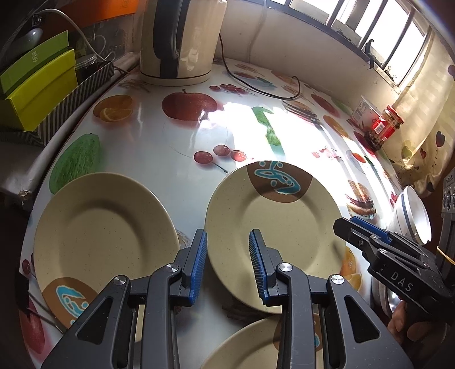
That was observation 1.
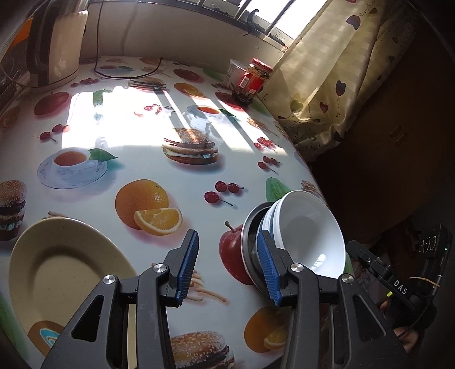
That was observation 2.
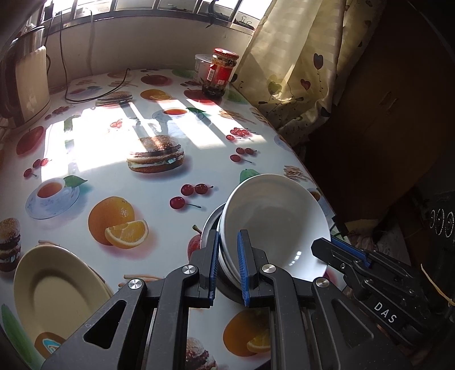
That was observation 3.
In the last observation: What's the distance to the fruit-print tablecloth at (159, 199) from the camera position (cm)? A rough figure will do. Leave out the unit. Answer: 22
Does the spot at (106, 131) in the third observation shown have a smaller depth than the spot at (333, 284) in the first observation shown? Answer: No
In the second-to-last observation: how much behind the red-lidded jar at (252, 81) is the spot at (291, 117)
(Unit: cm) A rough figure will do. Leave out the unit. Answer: 20
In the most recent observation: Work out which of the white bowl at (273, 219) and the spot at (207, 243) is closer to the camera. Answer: spot at (207, 243)
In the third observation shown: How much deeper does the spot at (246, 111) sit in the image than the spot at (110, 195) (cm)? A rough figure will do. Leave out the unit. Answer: 24
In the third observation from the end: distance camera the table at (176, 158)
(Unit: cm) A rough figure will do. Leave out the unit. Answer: 18
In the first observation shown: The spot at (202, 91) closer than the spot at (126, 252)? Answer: No
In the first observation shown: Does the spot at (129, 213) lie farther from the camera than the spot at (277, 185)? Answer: No
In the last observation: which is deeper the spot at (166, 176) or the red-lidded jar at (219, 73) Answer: red-lidded jar at (219, 73)
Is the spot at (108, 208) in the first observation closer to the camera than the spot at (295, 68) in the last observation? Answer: Yes
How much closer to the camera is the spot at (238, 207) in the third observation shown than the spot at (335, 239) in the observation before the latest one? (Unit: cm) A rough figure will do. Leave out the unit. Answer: 3
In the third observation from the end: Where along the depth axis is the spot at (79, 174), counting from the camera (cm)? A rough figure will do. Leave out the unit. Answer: 14
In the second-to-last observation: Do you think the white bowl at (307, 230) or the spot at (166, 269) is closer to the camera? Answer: spot at (166, 269)
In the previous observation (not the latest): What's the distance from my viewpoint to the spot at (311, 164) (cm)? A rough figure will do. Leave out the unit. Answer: 100
